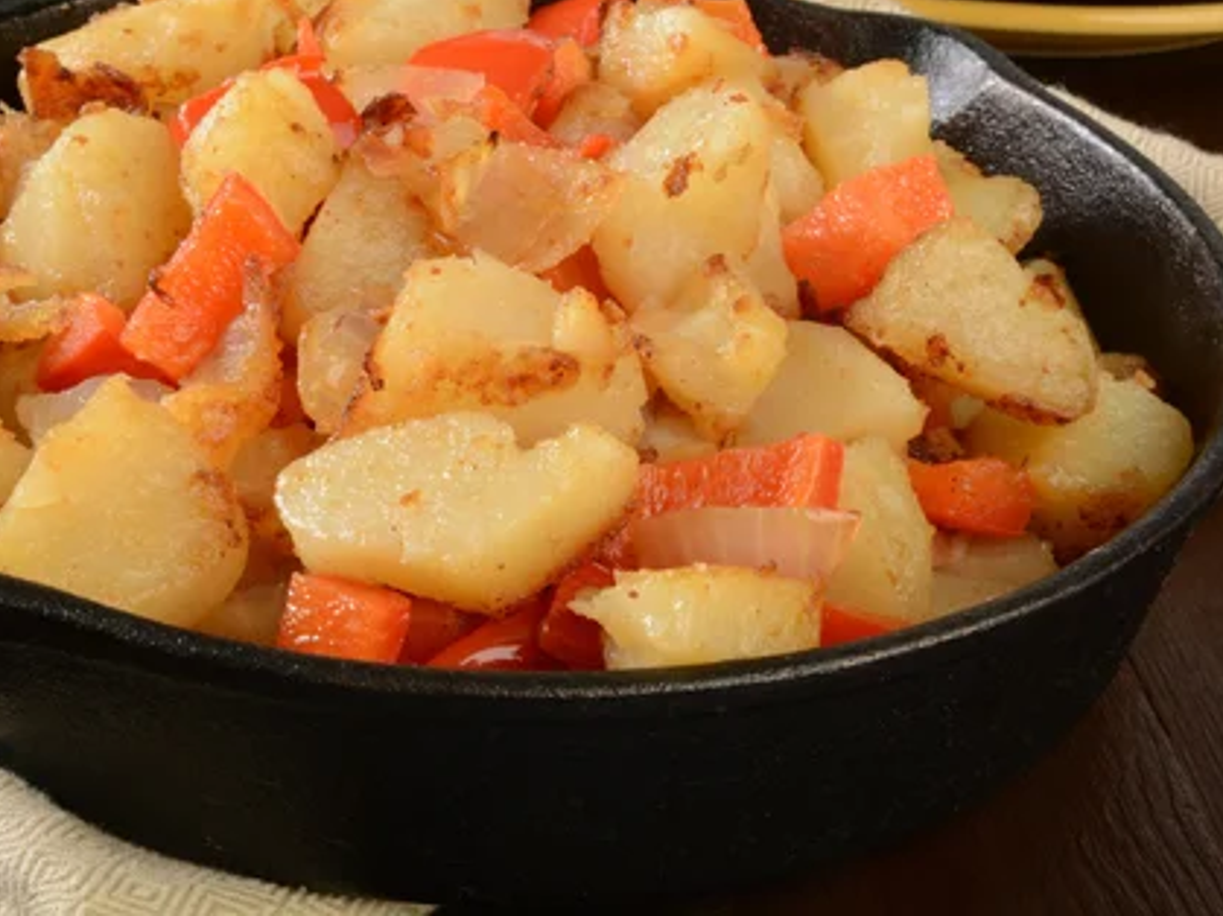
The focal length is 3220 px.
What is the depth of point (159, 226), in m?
0.518
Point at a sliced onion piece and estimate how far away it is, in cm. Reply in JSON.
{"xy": [748, 541], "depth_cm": 44.4}
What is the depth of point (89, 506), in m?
0.448
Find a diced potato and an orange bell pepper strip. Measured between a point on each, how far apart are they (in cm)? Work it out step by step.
Diced potato: at (456, 506), depth ≈ 44.1 cm
Orange bell pepper strip: at (745, 479), depth ≈ 46.0 cm
Offset across the image ≈ 4.1 cm
Depth offset = 46.0 − 44.1 = 1.9 cm
Total distance = √(offset across the image² + depth offset²) = √(4.1² + 1.9²) = 4.5 cm
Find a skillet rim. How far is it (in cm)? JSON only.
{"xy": [459, 681], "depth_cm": 40.6}
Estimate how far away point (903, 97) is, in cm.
53.4
